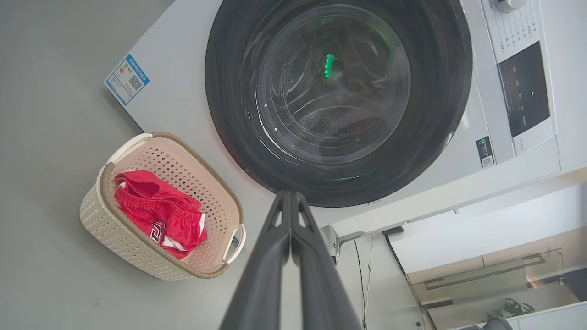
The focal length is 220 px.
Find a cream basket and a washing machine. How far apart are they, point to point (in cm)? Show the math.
Cream basket: at (156, 152), depth: about 46.0 cm
Washing machine: at (351, 101), depth: about 45.5 cm
Gap in the image plane: about 41.9 cm
Depth gap = 46.0 - 45.5 = 0.5 cm
Straight-line distance = sqrt(gap in the image plane^2 + depth gap^2) = sqrt(41.9^2 + 0.5^2) = 41.9 cm
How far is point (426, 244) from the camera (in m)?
3.079
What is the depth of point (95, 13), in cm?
47.0
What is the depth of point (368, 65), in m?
0.416
